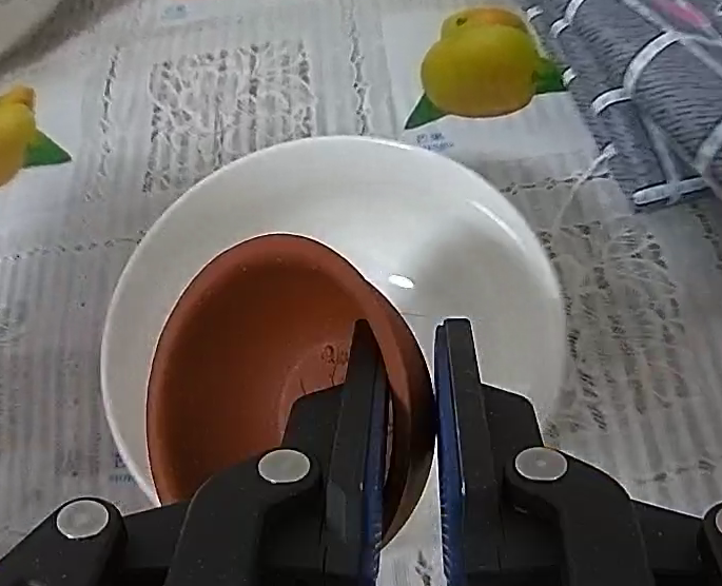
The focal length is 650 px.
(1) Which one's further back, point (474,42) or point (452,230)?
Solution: point (474,42)
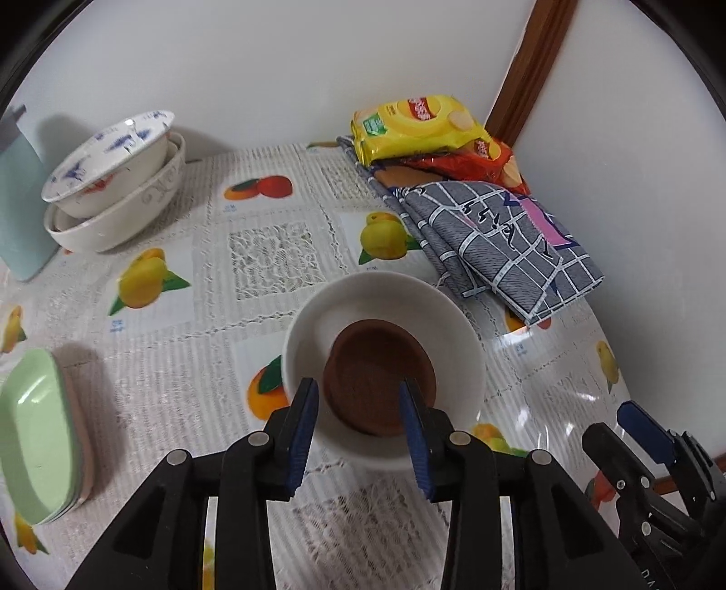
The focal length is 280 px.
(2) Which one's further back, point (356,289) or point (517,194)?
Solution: point (517,194)
